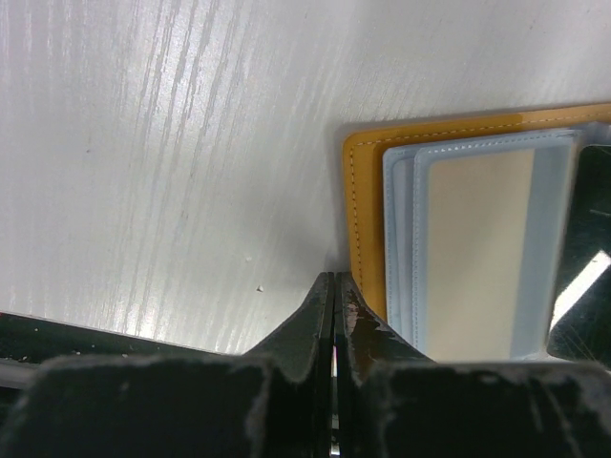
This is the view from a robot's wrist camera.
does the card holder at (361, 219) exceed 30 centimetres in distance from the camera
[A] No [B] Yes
A
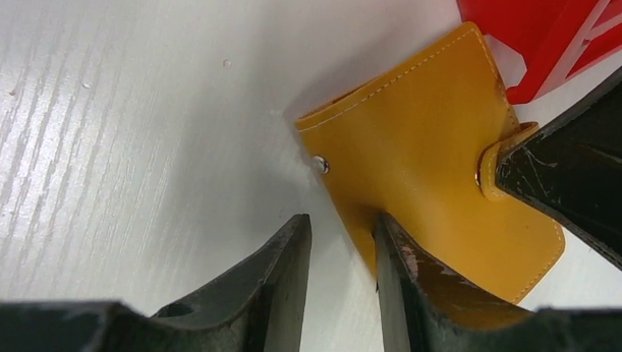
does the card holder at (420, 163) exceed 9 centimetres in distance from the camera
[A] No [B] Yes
B
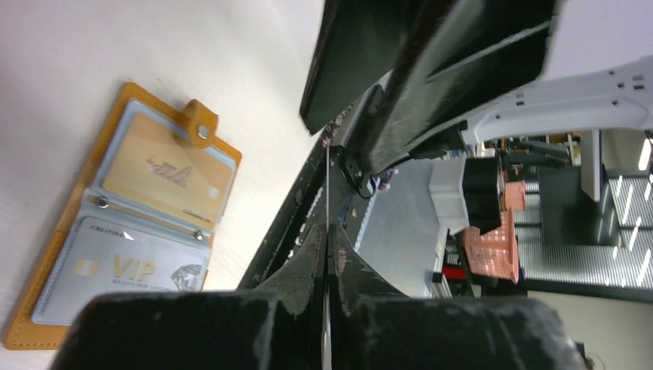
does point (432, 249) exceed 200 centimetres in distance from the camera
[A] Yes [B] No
B
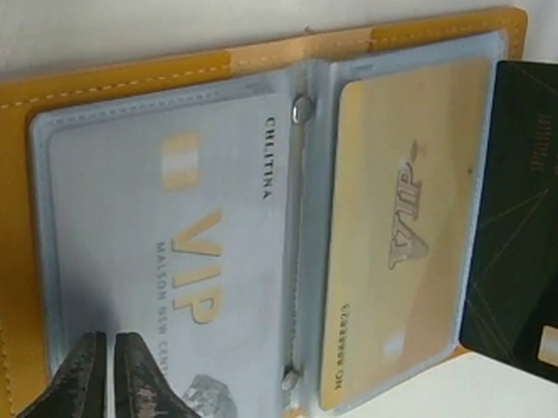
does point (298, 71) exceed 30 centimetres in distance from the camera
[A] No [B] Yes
A
